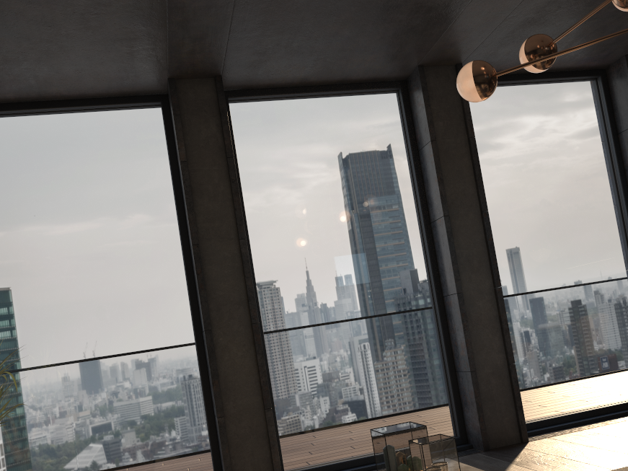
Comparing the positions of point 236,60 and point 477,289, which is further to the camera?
point 477,289

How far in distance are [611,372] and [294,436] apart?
2785 mm

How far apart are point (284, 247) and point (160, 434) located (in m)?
1.65

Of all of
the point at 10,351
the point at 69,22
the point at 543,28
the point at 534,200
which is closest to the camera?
the point at 69,22

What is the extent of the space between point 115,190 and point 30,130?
2.34ft

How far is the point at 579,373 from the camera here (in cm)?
524

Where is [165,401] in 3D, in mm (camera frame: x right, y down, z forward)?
(-1064, 1185, 4484)

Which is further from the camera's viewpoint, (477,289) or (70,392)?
(477,289)

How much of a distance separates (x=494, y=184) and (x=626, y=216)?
1269 millimetres

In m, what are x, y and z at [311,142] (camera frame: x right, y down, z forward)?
(-0.02, -0.73, 5.10)

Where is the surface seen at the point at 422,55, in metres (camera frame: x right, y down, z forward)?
(0.81, -1.35, 4.93)

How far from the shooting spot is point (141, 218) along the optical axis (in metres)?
4.70

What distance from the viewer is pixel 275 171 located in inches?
197

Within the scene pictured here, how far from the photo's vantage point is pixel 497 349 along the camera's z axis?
4826 millimetres

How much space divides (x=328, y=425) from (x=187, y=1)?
302cm

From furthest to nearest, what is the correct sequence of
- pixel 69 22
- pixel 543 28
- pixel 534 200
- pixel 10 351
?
pixel 534 200 > pixel 543 28 > pixel 10 351 > pixel 69 22

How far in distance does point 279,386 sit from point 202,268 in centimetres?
106

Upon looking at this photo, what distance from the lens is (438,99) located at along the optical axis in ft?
16.8

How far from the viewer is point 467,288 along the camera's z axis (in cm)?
487

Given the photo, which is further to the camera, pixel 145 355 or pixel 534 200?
pixel 534 200

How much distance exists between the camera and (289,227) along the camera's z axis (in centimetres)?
493

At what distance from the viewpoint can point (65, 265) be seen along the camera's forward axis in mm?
4525

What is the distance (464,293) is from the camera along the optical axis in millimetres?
4856
